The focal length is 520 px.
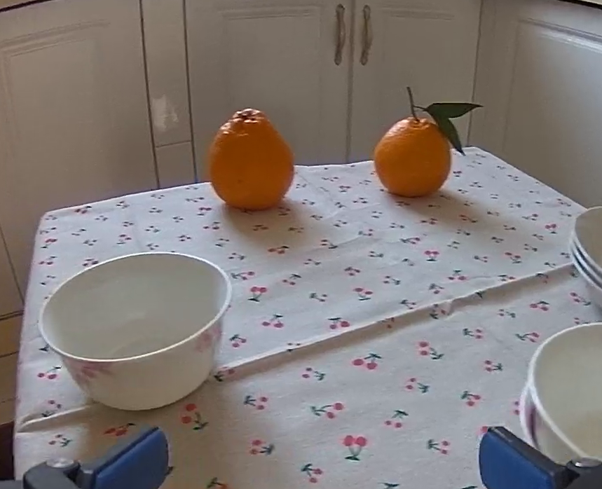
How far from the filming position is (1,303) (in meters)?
1.084

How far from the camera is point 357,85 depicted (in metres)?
1.213

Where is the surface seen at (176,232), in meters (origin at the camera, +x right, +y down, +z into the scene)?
(-0.111, -0.012, 0.460)

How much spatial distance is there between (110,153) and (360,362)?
0.908m

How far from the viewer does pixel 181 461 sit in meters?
0.242

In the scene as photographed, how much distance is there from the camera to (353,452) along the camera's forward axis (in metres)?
0.249

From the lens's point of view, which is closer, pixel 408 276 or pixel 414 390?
pixel 414 390

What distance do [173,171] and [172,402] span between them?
0.929m

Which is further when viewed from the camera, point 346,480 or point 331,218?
point 331,218

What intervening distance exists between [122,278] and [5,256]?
0.917 meters

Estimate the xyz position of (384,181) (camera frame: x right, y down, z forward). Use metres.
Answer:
(0.085, -0.066, 0.534)

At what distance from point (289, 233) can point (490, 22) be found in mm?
1067

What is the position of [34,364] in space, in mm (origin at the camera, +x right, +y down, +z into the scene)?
(-175, 74, 304)

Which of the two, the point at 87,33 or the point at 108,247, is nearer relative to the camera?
the point at 108,247

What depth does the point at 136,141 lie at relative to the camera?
42.12 inches

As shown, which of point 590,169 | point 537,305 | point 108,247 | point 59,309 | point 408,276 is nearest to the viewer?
point 59,309

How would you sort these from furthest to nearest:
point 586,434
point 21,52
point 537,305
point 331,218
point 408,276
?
point 21,52
point 331,218
point 408,276
point 537,305
point 586,434

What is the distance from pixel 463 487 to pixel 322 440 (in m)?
0.077

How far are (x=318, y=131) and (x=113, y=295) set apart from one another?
98.2cm

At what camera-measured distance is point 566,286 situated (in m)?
0.389

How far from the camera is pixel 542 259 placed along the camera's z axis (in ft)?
1.405

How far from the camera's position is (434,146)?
0.505 meters

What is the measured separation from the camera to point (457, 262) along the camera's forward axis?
0.418m
